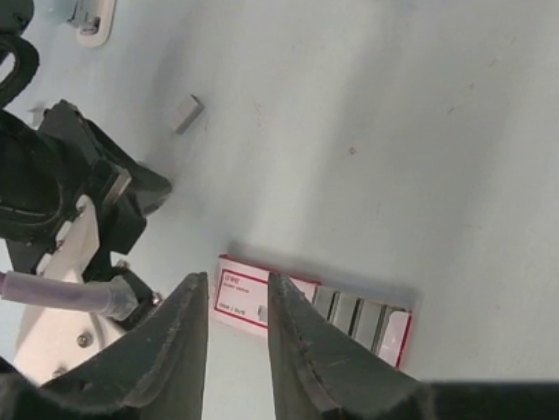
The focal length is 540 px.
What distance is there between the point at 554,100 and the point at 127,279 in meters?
0.22

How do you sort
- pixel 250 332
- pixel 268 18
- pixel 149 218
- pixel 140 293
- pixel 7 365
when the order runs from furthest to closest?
pixel 7 365
pixel 149 218
pixel 268 18
pixel 250 332
pixel 140 293

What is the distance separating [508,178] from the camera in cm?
27.4

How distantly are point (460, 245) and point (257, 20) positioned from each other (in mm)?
189

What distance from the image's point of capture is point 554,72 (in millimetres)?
271

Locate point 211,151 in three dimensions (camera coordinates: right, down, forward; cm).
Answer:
(-4.5, -3.8, 35.5)

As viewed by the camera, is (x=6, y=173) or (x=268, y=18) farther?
(x=268, y=18)

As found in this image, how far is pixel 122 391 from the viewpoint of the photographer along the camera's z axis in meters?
0.07

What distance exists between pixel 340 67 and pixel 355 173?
6.4cm

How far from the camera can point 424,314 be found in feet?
0.93

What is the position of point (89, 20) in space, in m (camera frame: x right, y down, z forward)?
(-0.143, -0.142, 0.397)

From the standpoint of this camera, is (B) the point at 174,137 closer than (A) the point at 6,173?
No

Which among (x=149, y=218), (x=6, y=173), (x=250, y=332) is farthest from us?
(x=149, y=218)

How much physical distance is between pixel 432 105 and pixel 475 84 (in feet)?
0.07

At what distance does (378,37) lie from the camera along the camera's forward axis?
1.025 ft

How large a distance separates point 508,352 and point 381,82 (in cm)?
15.6

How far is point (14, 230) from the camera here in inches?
9.51

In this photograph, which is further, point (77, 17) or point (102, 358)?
point (77, 17)

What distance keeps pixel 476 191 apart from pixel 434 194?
0.02m

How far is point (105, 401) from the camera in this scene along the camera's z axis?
65 mm

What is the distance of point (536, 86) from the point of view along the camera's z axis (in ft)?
0.90

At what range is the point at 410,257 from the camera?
291mm

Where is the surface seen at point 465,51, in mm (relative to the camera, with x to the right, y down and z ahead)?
(97, -83, 290)
